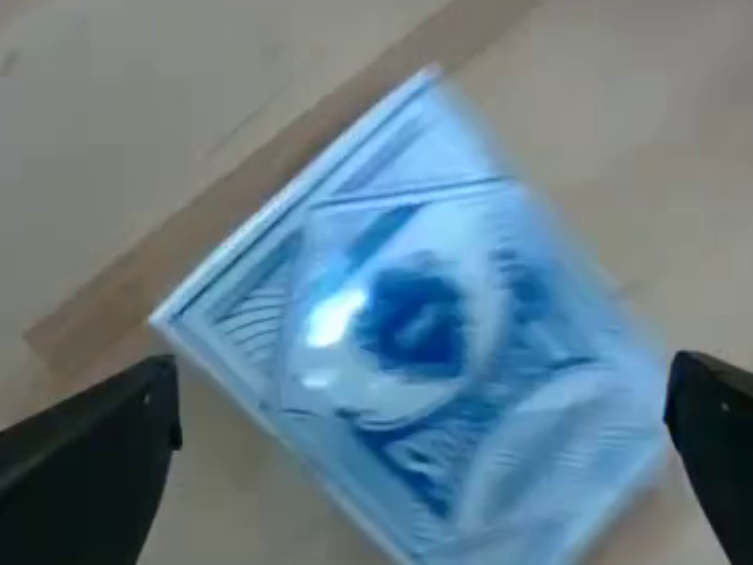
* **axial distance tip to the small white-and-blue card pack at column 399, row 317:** 15 millimeters
